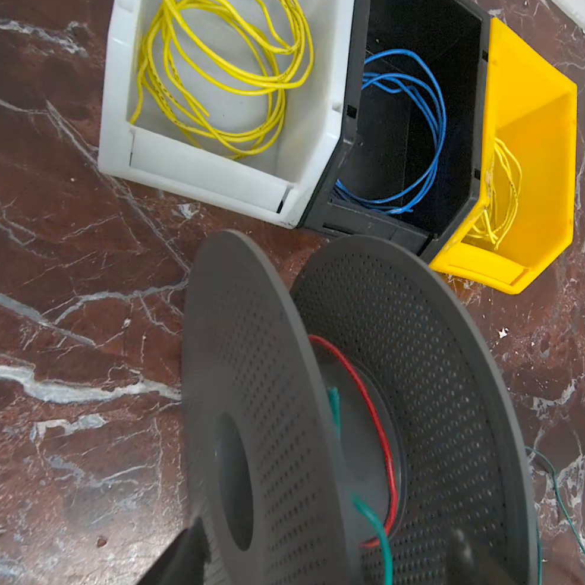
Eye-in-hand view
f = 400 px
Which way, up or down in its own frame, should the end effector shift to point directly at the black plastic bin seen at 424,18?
To aim directly at the black plastic bin seen at 424,18, the end effector must shift, in its own frame, up.

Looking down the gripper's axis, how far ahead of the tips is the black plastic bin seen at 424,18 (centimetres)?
31.0 centimetres.

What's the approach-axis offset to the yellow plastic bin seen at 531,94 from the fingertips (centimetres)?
Approx. 35.6 centimetres.

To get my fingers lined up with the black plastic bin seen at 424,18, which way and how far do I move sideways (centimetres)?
Estimate: 8.1 centimetres to the right.

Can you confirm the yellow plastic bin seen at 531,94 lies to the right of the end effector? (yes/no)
Yes.

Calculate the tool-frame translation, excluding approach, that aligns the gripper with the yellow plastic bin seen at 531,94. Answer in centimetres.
You'd move 19.6 centimetres to the right and 9.8 centimetres up.

